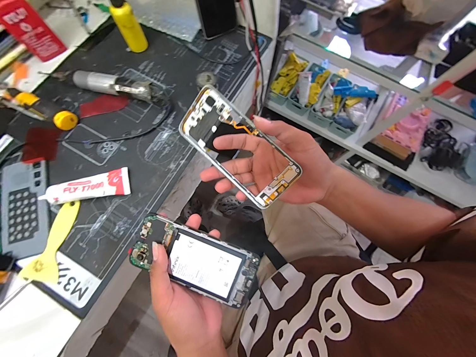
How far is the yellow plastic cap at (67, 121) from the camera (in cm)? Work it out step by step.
Edge pixels: (52, 120), (79, 120)
Physical size ≈ 4.7 cm
Size in pixels = 79 − 52 = 27 px
Focal length ≈ 200 px
Distance = focal length × physical size / size in pixels = 200 × 4.7 / 27 = 34.8 cm
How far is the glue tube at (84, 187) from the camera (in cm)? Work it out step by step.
Edge pixels: (38, 199), (129, 176)
Physical size ≈ 15.0 cm
Size in pixels = √((129 − 38)² + (199 − 176)²) = 94 px
Distance = focal length × physical size / size in pixels = 200 × 15.0 / 94 = 31.9 cm
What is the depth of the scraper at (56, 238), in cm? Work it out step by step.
Edge pixels: (80, 201), (29, 281)
Physical size ≈ 14.6 cm
Size in pixels = √((80 − 29)² + (281 − 201)²) = 95 px
Distance = focal length × physical size / size in pixels = 200 × 14.6 / 95 = 30.7 cm
